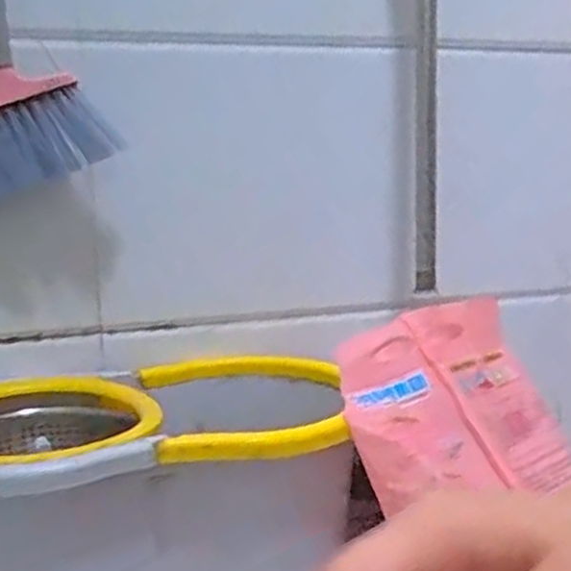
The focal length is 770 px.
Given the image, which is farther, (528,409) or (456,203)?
(456,203)

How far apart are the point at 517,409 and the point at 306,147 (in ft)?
1.243

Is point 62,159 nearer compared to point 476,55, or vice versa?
point 62,159

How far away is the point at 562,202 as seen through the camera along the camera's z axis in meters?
1.002

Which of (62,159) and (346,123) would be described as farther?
(346,123)

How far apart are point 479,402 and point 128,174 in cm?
41.4

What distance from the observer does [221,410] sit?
0.849 m

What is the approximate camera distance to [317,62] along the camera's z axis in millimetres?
849

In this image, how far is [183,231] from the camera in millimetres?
875

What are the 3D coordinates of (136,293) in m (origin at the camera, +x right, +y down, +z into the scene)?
(-0.172, 0.010, 0.883)

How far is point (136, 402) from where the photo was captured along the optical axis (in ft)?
2.572

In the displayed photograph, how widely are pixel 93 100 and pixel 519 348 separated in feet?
1.983

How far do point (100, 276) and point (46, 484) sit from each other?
0.322 m

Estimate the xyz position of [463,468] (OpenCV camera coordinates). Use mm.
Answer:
(159, 163, 688)

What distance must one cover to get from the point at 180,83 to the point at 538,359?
57.2cm

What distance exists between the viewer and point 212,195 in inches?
34.23

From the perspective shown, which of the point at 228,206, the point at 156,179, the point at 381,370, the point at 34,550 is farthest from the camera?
the point at 228,206

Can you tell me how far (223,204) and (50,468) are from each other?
40.9cm

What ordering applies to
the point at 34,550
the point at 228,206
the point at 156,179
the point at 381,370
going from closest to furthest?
the point at 34,550
the point at 381,370
the point at 156,179
the point at 228,206

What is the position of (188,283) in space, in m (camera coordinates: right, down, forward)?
(-0.116, -0.003, 0.920)

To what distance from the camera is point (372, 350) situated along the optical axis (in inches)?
29.01

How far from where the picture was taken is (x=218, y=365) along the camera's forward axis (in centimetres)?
84.0

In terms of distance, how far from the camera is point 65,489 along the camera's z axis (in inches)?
22.59
